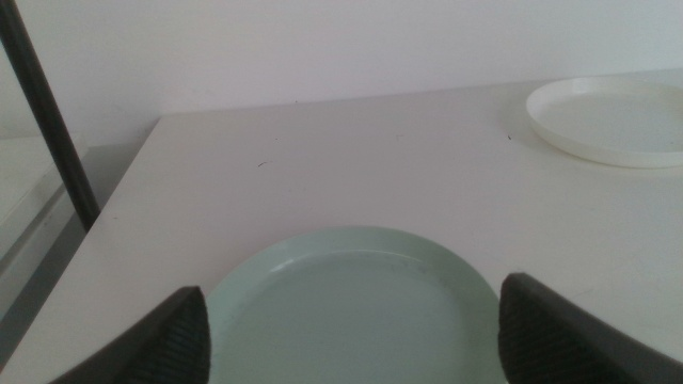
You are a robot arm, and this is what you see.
How far forward along the tool axis does the mint green bowl @ 352,309 sit relative to the gripper's fingertips?
A. 0.09 m
B. 0.17 m
B
How should I move, left or right, to get my gripper in line with the dark pole @ 48,117?
A. right
B. left
B
How far to go forward till I'm level with the dark pole @ 48,117?
A. 0.47 m
B. 0.30 m
C. 0.74 m
D. 1.17 m
B
